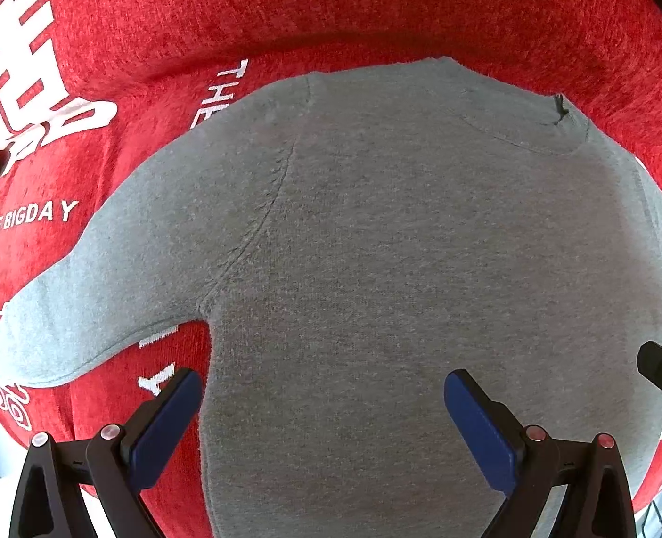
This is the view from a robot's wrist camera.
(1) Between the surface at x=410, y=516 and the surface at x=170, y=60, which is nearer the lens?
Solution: surface at x=410, y=516
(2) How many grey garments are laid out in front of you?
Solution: There is one grey garment.
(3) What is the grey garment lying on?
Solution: It is lying on a red fabric with white lettering.
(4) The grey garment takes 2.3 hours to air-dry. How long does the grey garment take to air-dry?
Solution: 2.3 hours
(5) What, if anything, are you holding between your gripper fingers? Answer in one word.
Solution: Nothing
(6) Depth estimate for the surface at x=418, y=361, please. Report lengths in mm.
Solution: 144
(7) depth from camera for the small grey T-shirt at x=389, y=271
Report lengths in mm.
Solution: 158
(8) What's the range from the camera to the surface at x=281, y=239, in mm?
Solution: 168
